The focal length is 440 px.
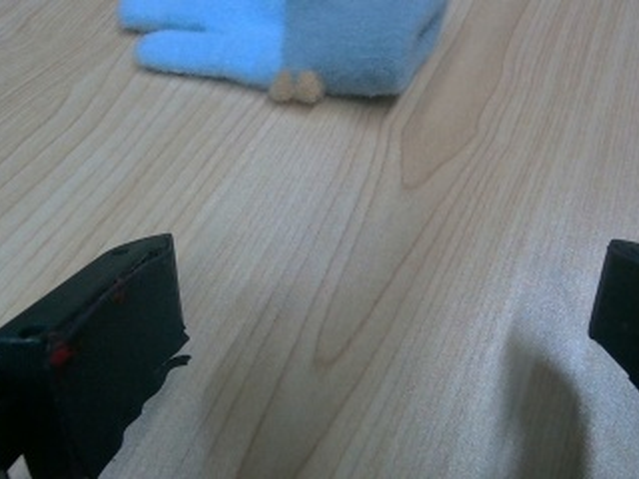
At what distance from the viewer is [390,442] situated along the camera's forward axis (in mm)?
96

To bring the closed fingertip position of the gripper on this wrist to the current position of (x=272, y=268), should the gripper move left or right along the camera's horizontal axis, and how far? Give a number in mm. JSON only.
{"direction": "left", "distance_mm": 29}

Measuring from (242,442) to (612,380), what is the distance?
0.087 meters

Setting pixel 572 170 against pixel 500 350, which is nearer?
pixel 500 350

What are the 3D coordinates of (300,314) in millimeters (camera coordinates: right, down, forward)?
(-5, 20, 114)

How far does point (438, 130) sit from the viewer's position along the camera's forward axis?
142 millimetres

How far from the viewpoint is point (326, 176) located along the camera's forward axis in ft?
0.447

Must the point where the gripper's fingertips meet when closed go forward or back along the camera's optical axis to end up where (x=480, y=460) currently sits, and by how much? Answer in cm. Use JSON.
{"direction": "back", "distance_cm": 2.0}

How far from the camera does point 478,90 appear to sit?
0.150 m

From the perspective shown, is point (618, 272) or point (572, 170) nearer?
point (618, 272)

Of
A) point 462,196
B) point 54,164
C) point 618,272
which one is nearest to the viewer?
point 618,272

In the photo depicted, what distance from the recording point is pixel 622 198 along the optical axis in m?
0.123

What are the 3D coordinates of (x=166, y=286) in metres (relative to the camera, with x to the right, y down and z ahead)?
(-0.029, 0.009, 0.085)

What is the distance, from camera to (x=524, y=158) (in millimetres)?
133

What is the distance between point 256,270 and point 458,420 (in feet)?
0.209

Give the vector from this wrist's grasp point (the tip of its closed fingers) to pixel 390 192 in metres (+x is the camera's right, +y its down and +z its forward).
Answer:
(0.005, -0.022, 0.018)

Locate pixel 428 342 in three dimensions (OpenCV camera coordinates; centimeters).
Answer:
(2.7, 2.6, 10.7)

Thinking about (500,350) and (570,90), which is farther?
(570,90)

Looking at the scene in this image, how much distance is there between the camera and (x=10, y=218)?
13.8 centimetres

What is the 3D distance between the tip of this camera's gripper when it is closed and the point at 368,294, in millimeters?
8

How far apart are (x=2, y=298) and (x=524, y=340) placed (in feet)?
0.457

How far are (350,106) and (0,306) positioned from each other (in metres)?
0.120

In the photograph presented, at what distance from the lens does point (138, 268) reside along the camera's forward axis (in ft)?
0.252

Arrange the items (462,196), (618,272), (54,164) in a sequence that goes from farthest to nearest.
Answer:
(54,164)
(462,196)
(618,272)

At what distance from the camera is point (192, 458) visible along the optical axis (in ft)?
0.322

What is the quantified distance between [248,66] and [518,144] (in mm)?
96

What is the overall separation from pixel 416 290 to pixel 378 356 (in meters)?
0.020
